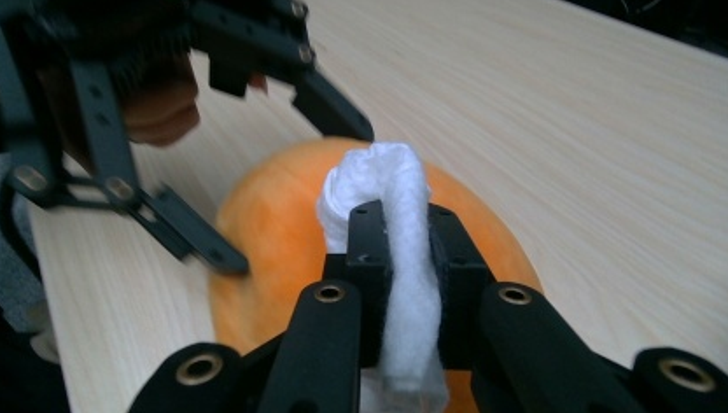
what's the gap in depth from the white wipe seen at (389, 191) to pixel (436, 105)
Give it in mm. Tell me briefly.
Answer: Roughly 244 mm.
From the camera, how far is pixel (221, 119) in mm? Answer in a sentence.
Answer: I'd say 328 mm.
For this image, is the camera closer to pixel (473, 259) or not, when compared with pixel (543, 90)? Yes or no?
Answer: Yes.
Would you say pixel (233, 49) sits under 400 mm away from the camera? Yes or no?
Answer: Yes.
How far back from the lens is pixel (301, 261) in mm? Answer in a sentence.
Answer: Pixel (301, 261) sits about 104 mm away.
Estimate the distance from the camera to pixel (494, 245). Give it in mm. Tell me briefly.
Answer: 124 mm, roughly.
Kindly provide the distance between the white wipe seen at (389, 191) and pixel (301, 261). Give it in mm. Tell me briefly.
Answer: Roughly 31 mm.
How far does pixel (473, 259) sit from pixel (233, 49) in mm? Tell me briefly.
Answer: roughly 136 mm
